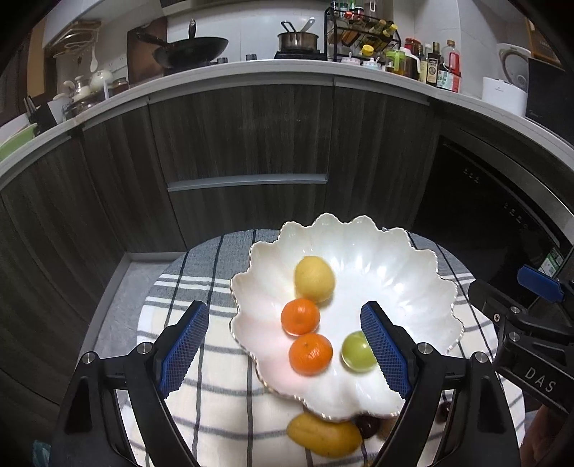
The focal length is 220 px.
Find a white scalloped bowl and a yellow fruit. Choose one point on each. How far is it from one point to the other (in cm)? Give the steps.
White scalloped bowl: at (395, 287), depth ~ 29.6 cm
Yellow fruit: at (315, 278), depth ~ 26.4 cm
Gap in the image plane ~ 13.0 cm
Depth gap = 29.6 - 26.4 = 3.2 cm
Total distance = sqrt(gap in the image plane**2 + depth gap**2) = sqrt(13.0**2 + 3.2**2) = 13.4 cm
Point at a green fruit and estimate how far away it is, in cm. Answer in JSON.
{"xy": [357, 350], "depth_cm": 19.8}
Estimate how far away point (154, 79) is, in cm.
79.6
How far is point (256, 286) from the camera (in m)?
0.27
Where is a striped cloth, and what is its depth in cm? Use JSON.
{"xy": [215, 395], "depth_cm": 19.8}
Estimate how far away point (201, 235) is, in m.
0.87
